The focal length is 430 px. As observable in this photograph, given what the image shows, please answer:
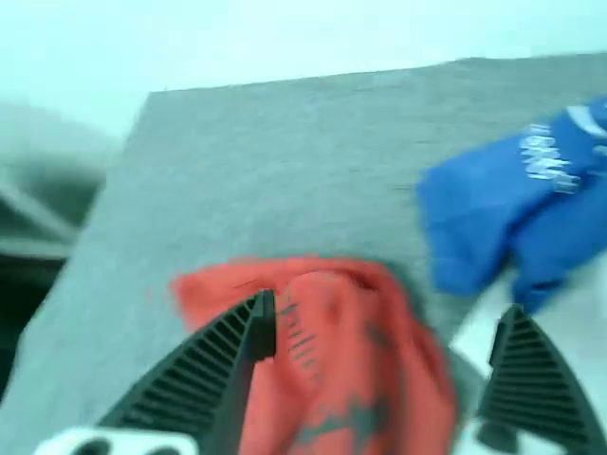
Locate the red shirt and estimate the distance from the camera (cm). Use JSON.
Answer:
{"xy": [352, 370], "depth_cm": 24.7}

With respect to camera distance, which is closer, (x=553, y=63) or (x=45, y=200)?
(x=553, y=63)

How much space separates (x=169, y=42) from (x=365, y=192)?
280 millimetres

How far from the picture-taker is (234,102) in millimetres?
470

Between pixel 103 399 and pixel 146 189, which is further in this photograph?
pixel 146 189

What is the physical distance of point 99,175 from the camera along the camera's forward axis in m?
0.782

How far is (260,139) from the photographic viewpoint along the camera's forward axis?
43.4 cm

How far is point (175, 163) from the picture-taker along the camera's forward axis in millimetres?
458

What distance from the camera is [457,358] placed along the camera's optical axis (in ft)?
0.939

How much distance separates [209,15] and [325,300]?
312mm

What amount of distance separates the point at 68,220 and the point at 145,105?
63.1 centimetres

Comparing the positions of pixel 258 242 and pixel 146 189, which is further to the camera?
pixel 146 189

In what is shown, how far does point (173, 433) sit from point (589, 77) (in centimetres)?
40.6

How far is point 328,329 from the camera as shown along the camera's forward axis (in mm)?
268

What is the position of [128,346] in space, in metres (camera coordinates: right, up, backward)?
(-0.151, -0.103, -0.375)

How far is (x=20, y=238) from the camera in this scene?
1.210m

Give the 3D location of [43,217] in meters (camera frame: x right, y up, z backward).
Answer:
(-0.624, 0.027, -1.037)

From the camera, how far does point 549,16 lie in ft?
1.158
